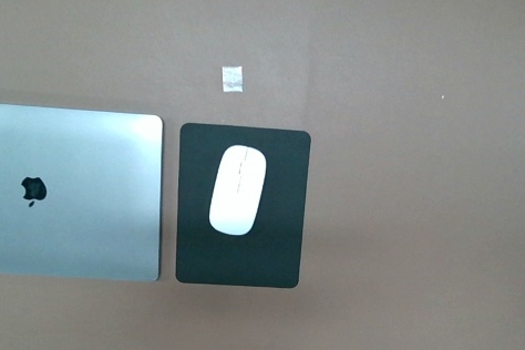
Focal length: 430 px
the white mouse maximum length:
112 mm.
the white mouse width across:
57 mm.
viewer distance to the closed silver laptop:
529 mm.
